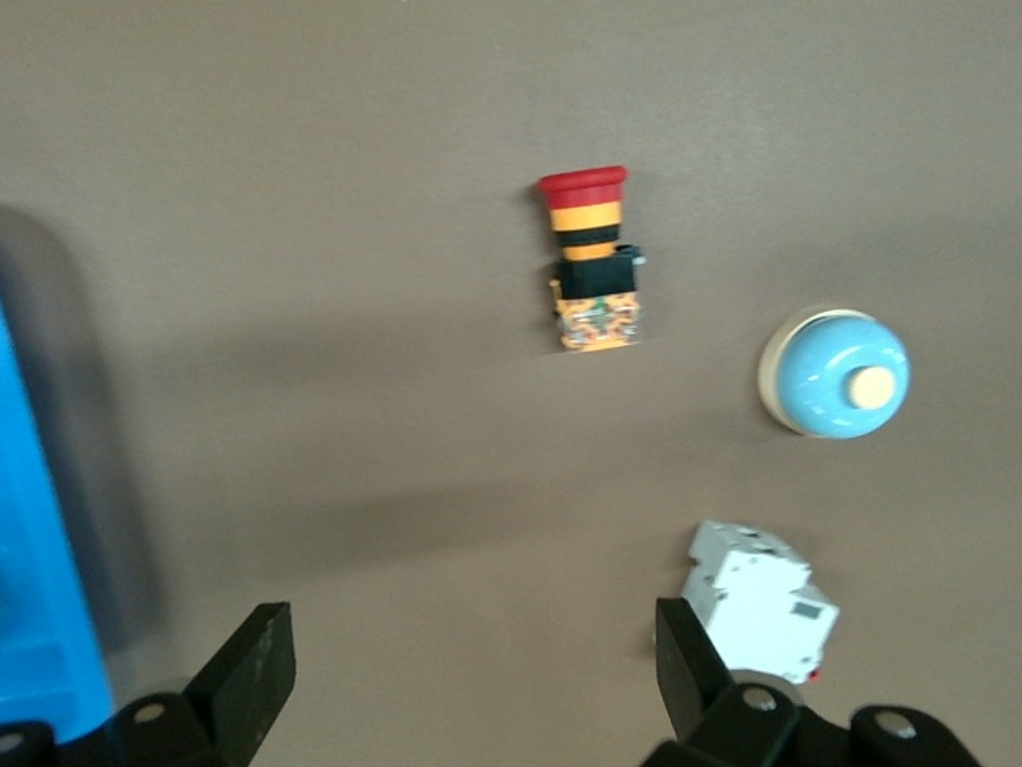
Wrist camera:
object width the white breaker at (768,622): 7.3 cm
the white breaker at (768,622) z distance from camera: 30.0 cm
